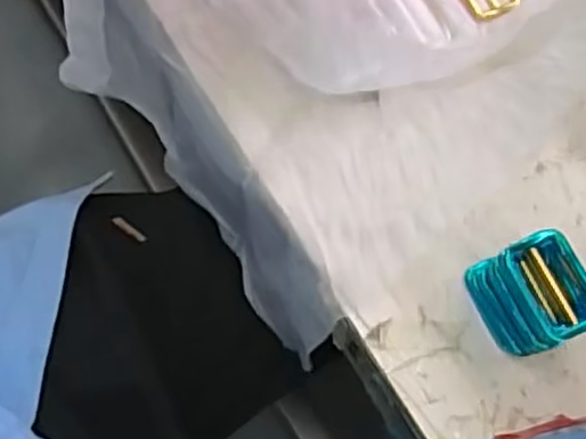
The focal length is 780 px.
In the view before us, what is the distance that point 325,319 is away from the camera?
1.213 feet

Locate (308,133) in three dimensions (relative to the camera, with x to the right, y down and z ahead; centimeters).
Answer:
(0.8, -4.2, 38.4)

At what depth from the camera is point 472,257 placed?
14.69 inches

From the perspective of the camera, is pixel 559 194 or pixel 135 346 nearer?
pixel 559 194

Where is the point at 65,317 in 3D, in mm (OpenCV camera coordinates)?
(-127, 55, 430)

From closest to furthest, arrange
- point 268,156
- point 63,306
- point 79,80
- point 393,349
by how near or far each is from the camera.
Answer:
point 393,349
point 268,156
point 63,306
point 79,80

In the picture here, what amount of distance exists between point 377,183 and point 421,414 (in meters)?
0.107

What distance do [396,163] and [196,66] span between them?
0.118m

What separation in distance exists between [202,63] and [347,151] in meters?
0.093

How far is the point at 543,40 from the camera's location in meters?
0.394

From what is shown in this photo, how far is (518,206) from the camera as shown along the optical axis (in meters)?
0.384

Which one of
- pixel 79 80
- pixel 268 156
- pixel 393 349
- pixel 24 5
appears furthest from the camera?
pixel 24 5

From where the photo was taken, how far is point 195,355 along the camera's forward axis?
49.6 centimetres

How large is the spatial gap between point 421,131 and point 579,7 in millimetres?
103

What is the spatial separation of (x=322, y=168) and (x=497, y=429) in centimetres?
14.3

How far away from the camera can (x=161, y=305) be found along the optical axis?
1.538ft

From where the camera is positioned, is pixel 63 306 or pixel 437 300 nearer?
pixel 437 300

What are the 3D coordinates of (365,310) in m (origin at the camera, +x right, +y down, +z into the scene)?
(0.033, 0.042, 0.359)

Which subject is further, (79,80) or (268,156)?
(79,80)

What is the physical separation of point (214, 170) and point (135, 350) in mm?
120

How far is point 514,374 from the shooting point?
1.154 feet

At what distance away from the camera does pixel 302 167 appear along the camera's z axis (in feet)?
1.243

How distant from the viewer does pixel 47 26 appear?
1357 millimetres
